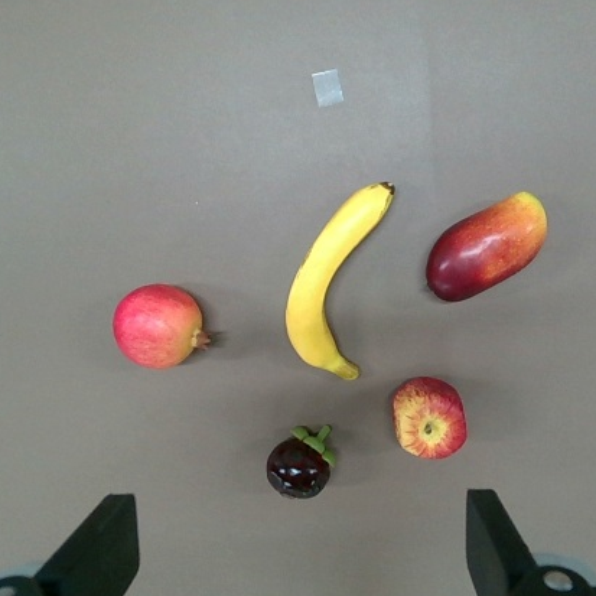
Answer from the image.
Input: After a horizontal flip of this frame, like a selfie preview, where would the apple appear: right or left?
Output: left
Input: Starting your eye at the banana in the image and moving it to the apple, does your gaze move right or left?
Output: right
